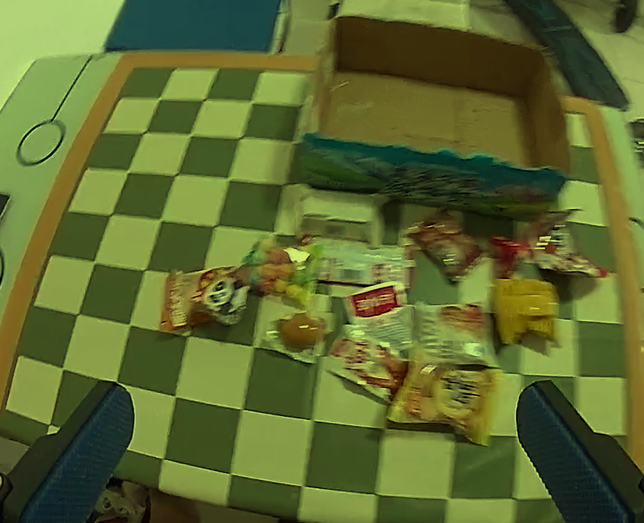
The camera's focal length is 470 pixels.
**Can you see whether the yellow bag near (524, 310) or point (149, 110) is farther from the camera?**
point (149, 110)

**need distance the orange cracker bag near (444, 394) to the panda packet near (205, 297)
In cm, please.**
22 cm

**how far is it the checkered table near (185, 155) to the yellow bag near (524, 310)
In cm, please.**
40 cm

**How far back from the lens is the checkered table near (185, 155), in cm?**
51 cm

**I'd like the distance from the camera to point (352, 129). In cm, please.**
52 cm

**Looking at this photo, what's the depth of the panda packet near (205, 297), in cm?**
40 cm

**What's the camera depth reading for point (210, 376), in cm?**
40 cm

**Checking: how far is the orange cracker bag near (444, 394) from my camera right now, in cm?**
36 cm

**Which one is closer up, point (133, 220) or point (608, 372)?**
point (608, 372)

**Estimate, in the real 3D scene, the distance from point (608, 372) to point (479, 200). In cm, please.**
22 cm

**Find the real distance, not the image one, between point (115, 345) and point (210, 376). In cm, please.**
10 cm

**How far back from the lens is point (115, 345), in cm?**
41 cm

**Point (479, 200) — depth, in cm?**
45 cm

